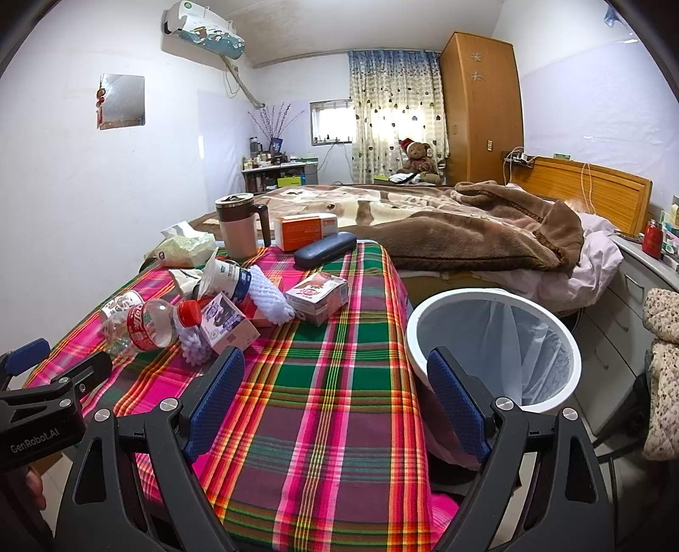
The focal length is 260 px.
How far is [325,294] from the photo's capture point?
324 mm

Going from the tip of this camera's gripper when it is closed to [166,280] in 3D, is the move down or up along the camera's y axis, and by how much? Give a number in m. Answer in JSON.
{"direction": "up", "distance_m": 0.038}

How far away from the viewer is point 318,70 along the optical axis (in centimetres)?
225.6

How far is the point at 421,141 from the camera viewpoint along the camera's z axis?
240.2 centimetres

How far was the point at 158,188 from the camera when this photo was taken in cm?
143.7

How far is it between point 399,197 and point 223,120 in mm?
1874

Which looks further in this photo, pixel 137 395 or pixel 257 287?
pixel 257 287

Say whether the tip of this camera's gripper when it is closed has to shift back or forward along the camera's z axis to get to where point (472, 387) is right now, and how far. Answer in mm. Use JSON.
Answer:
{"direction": "back", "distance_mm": 52}

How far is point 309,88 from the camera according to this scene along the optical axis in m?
2.375

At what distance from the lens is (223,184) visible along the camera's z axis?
2.215m

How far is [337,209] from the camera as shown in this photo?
3.784ft

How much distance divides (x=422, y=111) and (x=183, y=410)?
3.033 meters

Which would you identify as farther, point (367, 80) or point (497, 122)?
point (367, 80)

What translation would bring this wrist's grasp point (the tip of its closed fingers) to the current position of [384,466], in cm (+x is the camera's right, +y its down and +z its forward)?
(3.8, 10.2, 2.9)

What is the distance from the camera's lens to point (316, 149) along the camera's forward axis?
270.4 centimetres

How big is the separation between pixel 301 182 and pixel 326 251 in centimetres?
220.9

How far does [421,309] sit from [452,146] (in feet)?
8.255

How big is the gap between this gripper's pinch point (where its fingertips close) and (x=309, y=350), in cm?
16.7

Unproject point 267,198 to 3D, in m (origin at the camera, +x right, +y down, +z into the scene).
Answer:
(-0.411, -0.528, 1.562)

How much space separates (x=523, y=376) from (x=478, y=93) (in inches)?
87.61

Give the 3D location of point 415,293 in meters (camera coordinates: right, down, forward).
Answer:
(0.243, 0.035, 0.744)

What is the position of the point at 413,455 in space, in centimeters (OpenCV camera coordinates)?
(6.2, 13.5, 16.3)

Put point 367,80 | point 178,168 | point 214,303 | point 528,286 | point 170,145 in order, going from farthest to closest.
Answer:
1. point 367,80
2. point 178,168
3. point 170,145
4. point 528,286
5. point 214,303

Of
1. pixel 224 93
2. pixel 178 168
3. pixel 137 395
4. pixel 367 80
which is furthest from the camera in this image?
pixel 367 80

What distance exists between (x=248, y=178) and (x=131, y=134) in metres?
1.559

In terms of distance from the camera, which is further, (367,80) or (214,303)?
(367,80)

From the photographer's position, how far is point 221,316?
27.2 centimetres
